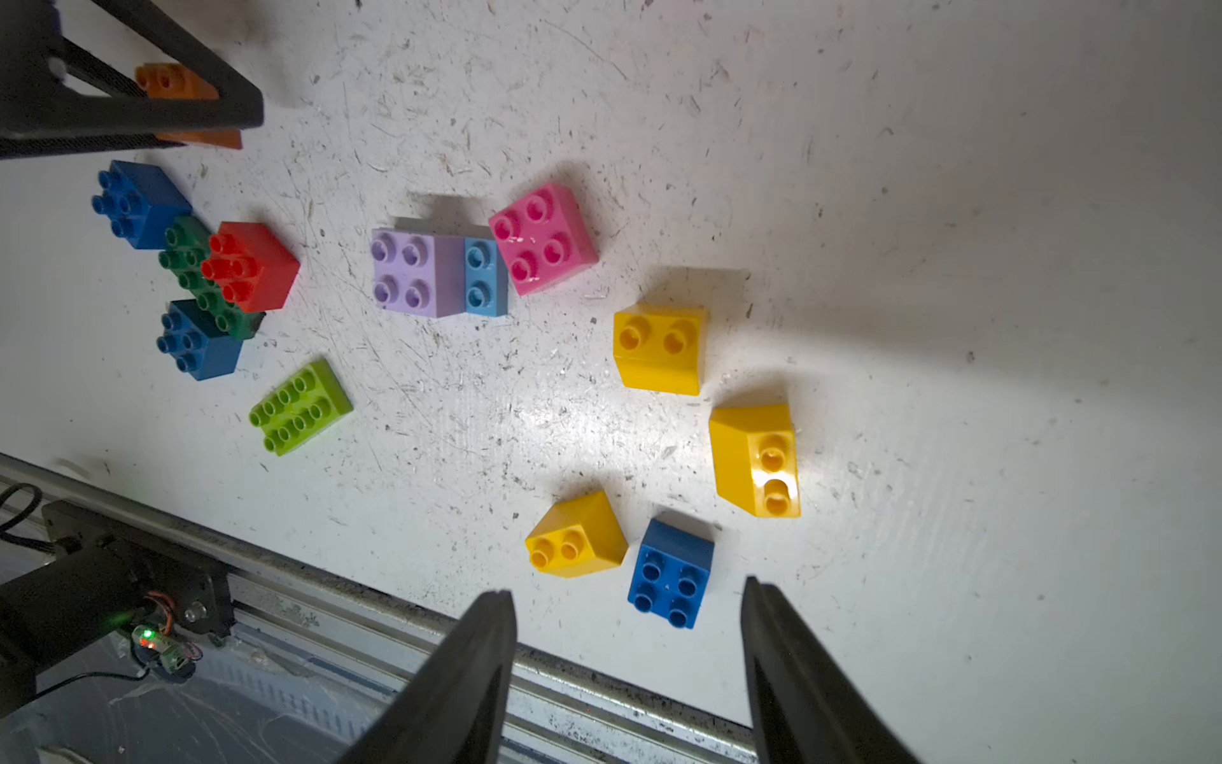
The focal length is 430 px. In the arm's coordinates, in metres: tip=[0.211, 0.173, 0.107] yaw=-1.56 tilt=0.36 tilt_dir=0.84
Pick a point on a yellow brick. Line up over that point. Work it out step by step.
Yellow brick: pixel (748, 433)
Where the gripper would land: (683, 444)
Gap right in the picture ≈ 0.027 m
Gap up in the picture ≈ 0.018 m
Picture right, in the arm's axes = (cos(yaw), sin(yaw)) = (cos(-1.56), sin(-1.56)) = (0.011, -1.000)
Picture up, in the arm's axes = (-sin(yaw), cos(yaw)) = (1.000, 0.011)
Move = gap right × picture right + gap up × picture up = 0.027 × (0.011, -1.000) + 0.018 × (1.000, 0.011) = (0.018, -0.027) m
Goal = tip + move = (0.211, 0.173) + (0.018, -0.027) = (0.229, 0.146) m
Length of the move = √(0.018² + (-0.027)²) = 0.032 m
Lined up before moving (within 0.02 m)? 0.032 ≥ 0.02, so no
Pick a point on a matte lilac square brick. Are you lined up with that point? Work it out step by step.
Matte lilac square brick: pixel (417, 261)
Where the gripper would land: (683, 444)
Gap right in the picture ≈ -0.103 m
Gap up in the picture ≈ 0.073 m
Picture right, in the arm's axes = (cos(yaw), sin(yaw)) = (cos(-1.56), sin(-1.56)) = (0.011, -1.000)
Picture up, in the arm's axes = (-sin(yaw), cos(yaw)) = (1.000, 0.011)
Move = gap right × picture right + gap up × picture up = -0.103 × (0.011, -1.000) + 0.073 × (1.000, 0.011) = (0.072, 0.104) m
Goal = tip + move = (0.211, 0.173) + (0.072, 0.104) = (0.283, 0.277) m
Length of the move = √(0.072² + 0.104²) = 0.126 m
Lined up (within 0.02 m)? 0.126 ≥ 0.02, so no
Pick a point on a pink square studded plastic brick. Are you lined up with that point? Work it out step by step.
Pink square studded plastic brick: pixel (541, 232)
Where the gripper would land: (683, 444)
Gap right in the picture ≈ -0.055 m
Gap up in the picture ≈ 0.084 m
Picture right, in the arm's axes = (cos(yaw), sin(yaw)) = (cos(-1.56), sin(-1.56)) = (0.011, -1.000)
Picture up, in the arm's axes = (-sin(yaw), cos(yaw)) = (1.000, 0.011)
Move = gap right × picture right + gap up × picture up = -0.055 × (0.011, -1.000) + 0.084 × (1.000, 0.011) = (0.083, 0.056) m
Goal = tip + move = (0.211, 0.173) + (0.083, 0.056) = (0.294, 0.229) m
Length of the move = √(0.083² + 0.056²) = 0.100 m
Lined up (within 0.02 m)? 0.100 ≥ 0.02, so no
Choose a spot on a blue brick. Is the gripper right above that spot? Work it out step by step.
Blue brick: pixel (676, 555)
Where the gripper would land: (683, 444)
Gap right in the picture ≈ 0.002 m
Gap up in the picture ≈ -0.042 m
Picture right, in the arm's axes = (cos(yaw), sin(yaw)) = (cos(-1.56), sin(-1.56)) = (0.011, -1.000)
Picture up, in the arm's axes = (-sin(yaw), cos(yaw)) = (1.000, 0.011)
Move = gap right × picture right + gap up × picture up = 0.002 × (0.011, -1.000) + (-0.042) × (1.000, 0.011) = (-0.042, -0.002) m
Goal = tip + move = (0.211, 0.173) + (-0.042, -0.002) = (0.169, 0.171) m
Length of the move = √((-0.042)² + (-0.002)²) = 0.042 m
Lined up (within 0.02 m)? 0.042 ≥ 0.02, so no
